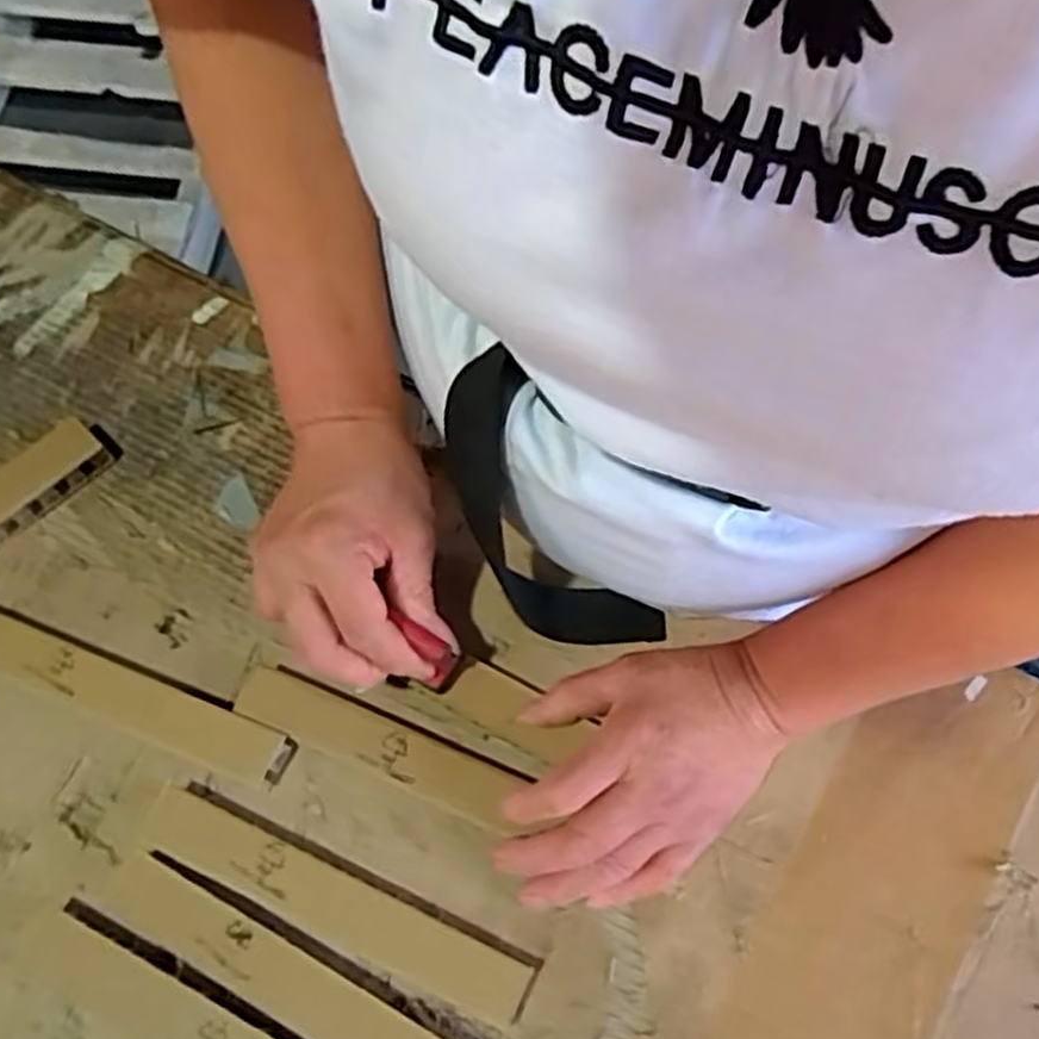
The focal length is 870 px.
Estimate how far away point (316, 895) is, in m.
0.42
